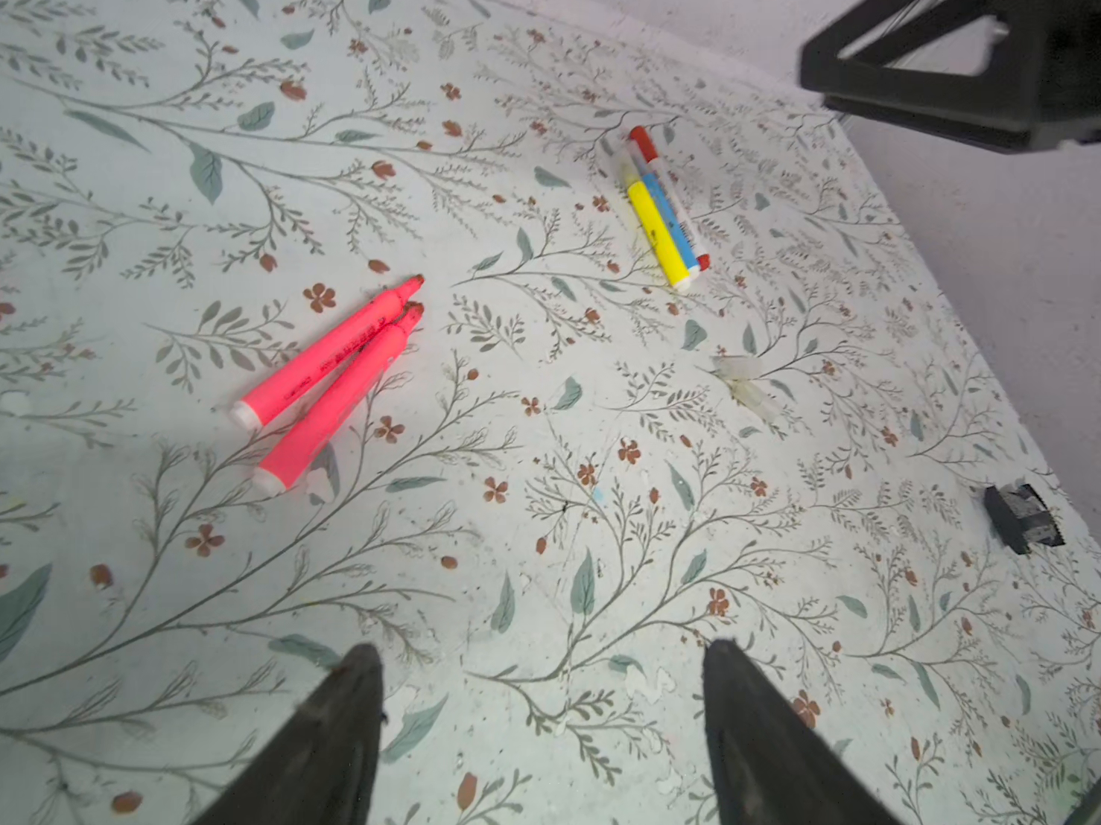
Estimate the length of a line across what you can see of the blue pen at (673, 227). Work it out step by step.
Actual size: about 13.2 cm
Opposite edges: (631, 142), (697, 274)
Apparent size = sqrt((697 - 631)^2 + (274 - 142)^2) = 148 px
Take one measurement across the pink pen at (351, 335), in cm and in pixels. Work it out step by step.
Actual size: about 11.7 cm
Opposite edges: (240, 421), (423, 280)
Apparent size = sqrt((423 - 240)^2 + (421 - 280)^2) = 231 px
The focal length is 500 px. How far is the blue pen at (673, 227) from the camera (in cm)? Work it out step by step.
Depth = focal length * actual size / apparent size = 500 * 13.2 / 148 = 44.6 cm
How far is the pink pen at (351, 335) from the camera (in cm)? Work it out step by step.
Depth = focal length * actual size / apparent size = 500 * 11.7 / 231 = 25.3 cm
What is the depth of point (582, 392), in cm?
31.9
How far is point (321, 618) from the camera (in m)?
0.21
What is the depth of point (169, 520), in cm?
20.3
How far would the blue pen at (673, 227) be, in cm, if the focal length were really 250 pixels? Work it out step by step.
Depth = focal length * actual size / apparent size = 250 * 13.2 / 148 = 22.3 cm
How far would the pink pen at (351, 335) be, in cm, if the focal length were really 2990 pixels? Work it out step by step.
Depth = focal length * actual size / apparent size = 2990 * 11.7 / 231 = 151.4 cm
